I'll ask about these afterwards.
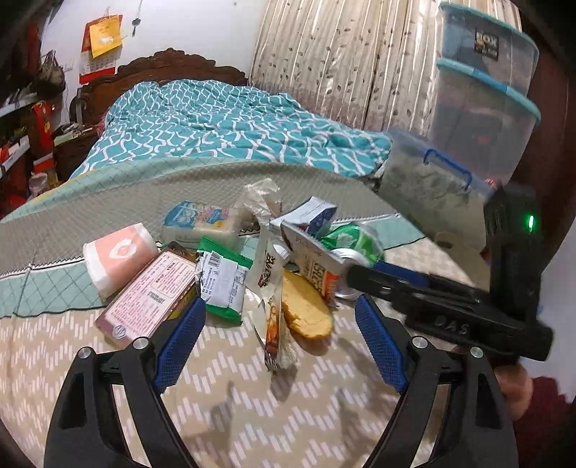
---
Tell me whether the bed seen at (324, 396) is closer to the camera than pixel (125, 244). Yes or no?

Yes

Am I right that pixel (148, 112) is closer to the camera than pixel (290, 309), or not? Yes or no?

No

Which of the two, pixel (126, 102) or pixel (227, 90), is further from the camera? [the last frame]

Pixel (227, 90) sits farther back.

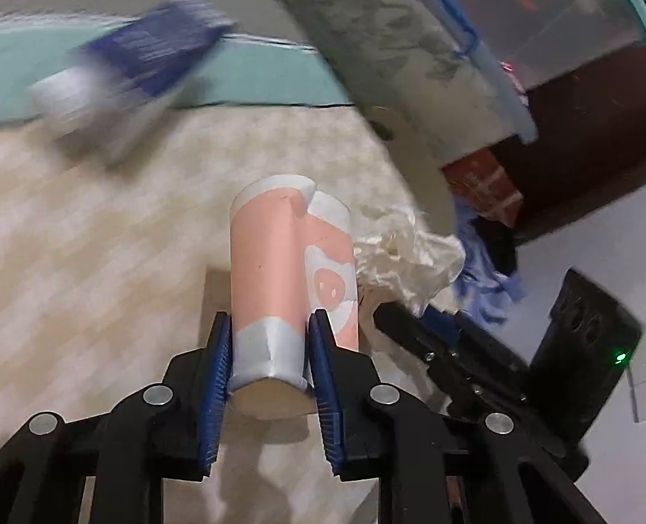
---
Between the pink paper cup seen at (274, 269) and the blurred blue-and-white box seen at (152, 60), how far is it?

Somewhere around 11.4 cm.

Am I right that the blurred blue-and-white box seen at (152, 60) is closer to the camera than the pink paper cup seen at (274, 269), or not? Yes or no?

No

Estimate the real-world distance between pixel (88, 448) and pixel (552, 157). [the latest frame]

It's about 143.6 cm.

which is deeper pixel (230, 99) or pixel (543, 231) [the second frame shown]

Pixel (543, 231), by depth.

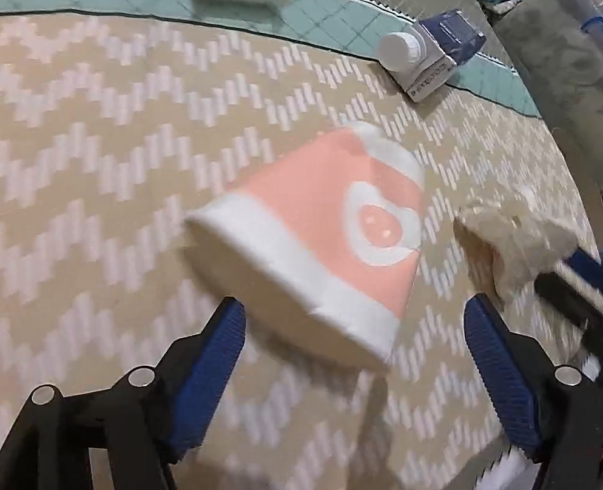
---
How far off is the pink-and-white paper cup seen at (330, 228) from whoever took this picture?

About 13.0 cm from the camera.

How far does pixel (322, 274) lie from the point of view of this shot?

Depth: 12.3 cm.

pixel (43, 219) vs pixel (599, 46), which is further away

Pixel (599, 46) lies farther out.

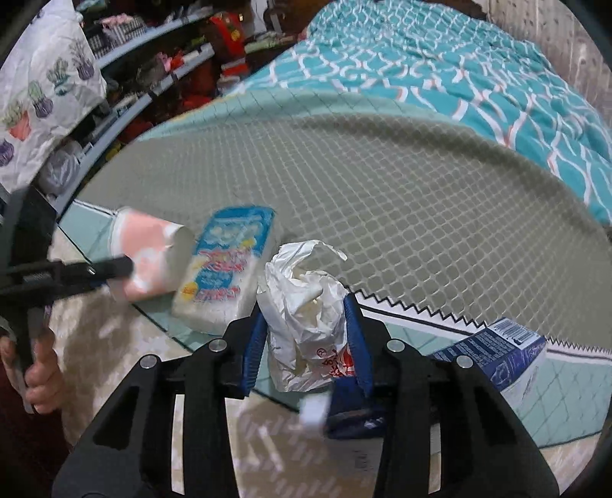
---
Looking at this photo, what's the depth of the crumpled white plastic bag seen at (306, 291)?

10.4 cm or so.

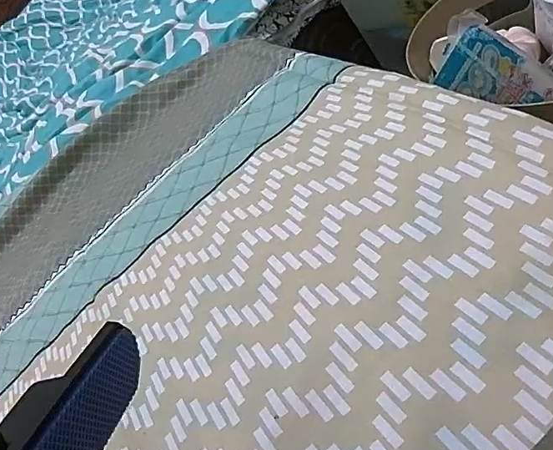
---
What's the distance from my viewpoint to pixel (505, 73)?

Around 30.5 cm.

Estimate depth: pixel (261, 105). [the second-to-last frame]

Approximately 34.6 cm.

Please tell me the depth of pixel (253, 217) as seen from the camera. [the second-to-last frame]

17.5 cm.

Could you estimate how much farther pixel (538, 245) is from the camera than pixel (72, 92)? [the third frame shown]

by 5.9 cm

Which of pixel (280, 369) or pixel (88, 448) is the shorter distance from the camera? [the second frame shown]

Pixel (88, 448) is closest.

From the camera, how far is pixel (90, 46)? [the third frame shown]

About 14.4 cm.

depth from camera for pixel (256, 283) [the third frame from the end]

12.7 cm.

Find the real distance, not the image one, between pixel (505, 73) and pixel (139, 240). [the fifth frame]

About 28.8 cm.

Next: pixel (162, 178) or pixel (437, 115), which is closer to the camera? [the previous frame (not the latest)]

Pixel (437, 115) is closest.

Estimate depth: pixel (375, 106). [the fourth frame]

About 27.1 cm.

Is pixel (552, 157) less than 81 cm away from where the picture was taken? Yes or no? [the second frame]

No

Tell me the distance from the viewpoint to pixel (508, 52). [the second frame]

Around 50.2 cm.

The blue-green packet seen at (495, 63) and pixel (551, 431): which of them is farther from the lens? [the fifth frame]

The blue-green packet seen at (495, 63), it's more distant.

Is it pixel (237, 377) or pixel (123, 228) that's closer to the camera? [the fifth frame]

Pixel (237, 377) is nearer.

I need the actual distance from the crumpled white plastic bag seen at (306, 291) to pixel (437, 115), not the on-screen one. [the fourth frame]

It's about 27.7 cm.

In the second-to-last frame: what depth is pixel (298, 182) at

Maybe 24.0 cm.

